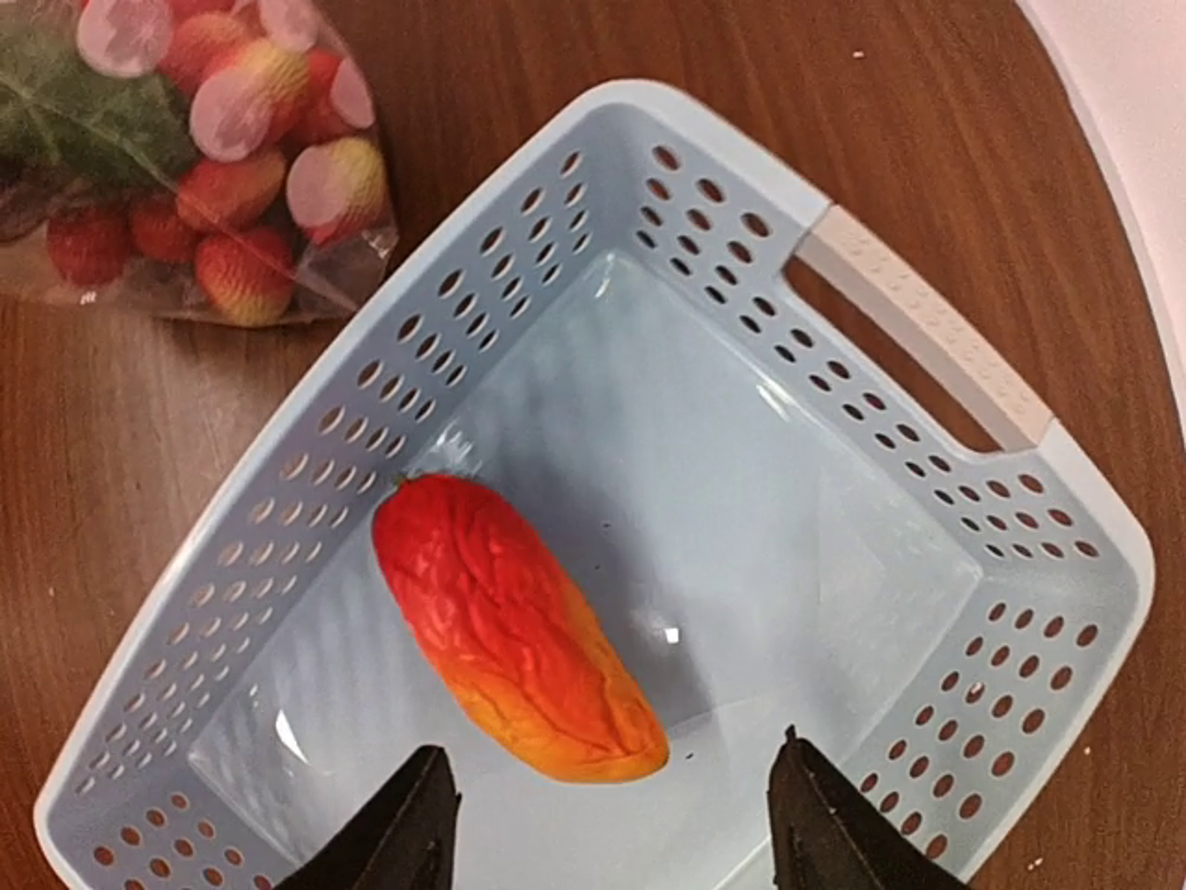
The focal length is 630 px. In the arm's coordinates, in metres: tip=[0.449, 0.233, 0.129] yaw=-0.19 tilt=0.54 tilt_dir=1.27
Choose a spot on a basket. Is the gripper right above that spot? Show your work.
Basket: at (788, 551)
Going straight down, the gripper lands at: (595, 676)
Offset right in the image ≈ 0.068 m
Offset up in the image ≈ 0.030 m
Image right, in the arm's axes = (cos(yaw), sin(yaw)) = (cos(-0.19), sin(-0.19)) = (0.982, -0.189)
Image up, in the arm's axes = (-sin(yaw), cos(yaw)) = (0.189, 0.982)
Move = offset right × image right + offset up × image up = 0.068 × (0.982, -0.189) + 0.030 × (0.189, 0.982) = (0.072, 0.017) m
Goal = tip + move = (0.449, 0.233) + (0.072, 0.017) = (0.521, 0.250) m
Length of the move = √(0.072² + 0.017²) = 0.074 m
Lined up (within 0.02 m)? 0.074 ≥ 0.02, so no
